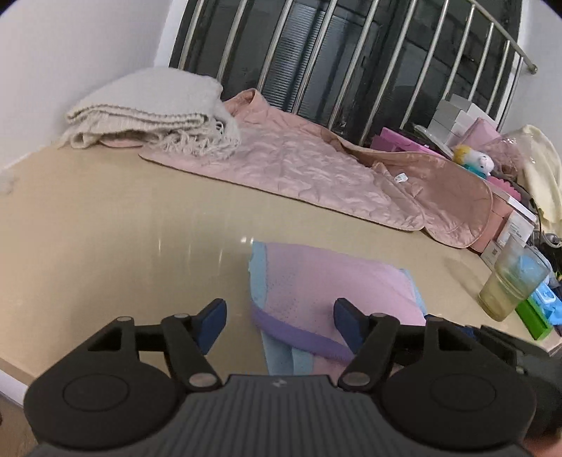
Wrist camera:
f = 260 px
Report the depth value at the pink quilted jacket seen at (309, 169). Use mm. Around 495 mm.
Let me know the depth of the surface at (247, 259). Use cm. It's about 23.6 cm away.
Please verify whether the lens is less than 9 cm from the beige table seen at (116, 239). Nope
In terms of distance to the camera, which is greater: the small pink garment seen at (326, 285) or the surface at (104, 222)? The surface at (104, 222), I'd say.
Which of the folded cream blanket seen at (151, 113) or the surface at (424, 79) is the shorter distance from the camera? I'd say the folded cream blanket seen at (151, 113).
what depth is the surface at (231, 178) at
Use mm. Estimated at 361 mm.
